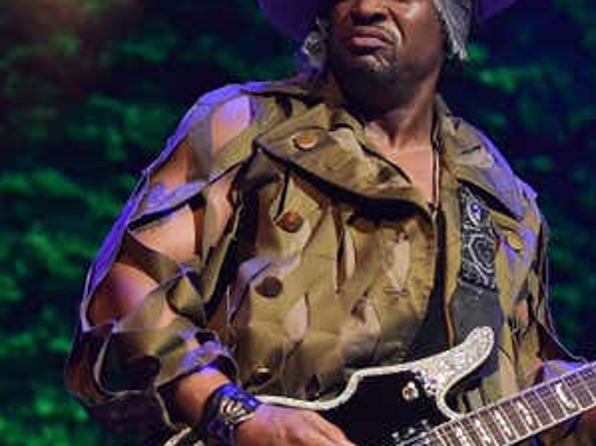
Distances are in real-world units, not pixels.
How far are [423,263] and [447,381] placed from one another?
31 centimetres

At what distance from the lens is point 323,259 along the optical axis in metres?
2.77

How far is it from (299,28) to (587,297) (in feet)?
9.90

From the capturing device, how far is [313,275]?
108 inches

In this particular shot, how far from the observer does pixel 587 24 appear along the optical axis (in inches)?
246

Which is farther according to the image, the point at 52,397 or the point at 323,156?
the point at 52,397

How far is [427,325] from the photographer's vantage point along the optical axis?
275 centimetres

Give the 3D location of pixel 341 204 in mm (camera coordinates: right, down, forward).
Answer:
(88, -38, 2860)

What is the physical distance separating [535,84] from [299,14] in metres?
3.00

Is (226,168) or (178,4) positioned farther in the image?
(178,4)

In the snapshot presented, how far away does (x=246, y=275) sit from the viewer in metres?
2.72

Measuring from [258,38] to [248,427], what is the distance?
3855mm

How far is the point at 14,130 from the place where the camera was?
233 inches

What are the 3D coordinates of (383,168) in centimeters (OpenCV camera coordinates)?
(17, -11, 290)

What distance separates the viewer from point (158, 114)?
5984mm

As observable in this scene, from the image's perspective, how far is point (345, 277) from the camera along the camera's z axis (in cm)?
277

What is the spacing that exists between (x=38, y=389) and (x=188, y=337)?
3355mm

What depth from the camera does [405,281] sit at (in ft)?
9.09

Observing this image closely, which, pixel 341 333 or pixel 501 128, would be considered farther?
pixel 501 128

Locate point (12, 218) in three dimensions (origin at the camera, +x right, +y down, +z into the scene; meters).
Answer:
(-1.15, -0.02, 5.83)

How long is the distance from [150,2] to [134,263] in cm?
357
